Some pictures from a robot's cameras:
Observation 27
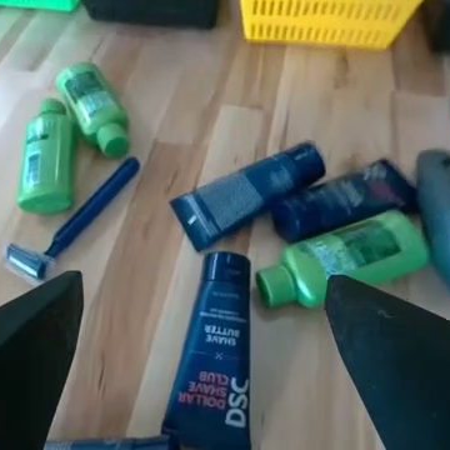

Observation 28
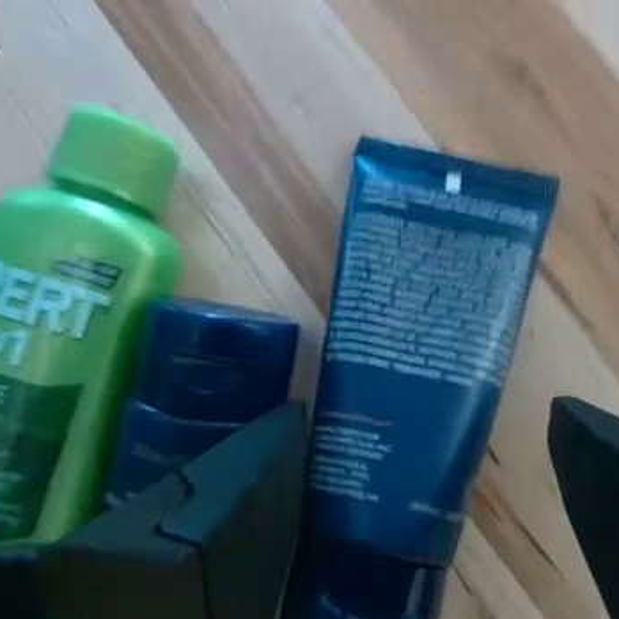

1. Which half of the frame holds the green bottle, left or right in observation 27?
right
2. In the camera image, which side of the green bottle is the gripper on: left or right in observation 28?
right
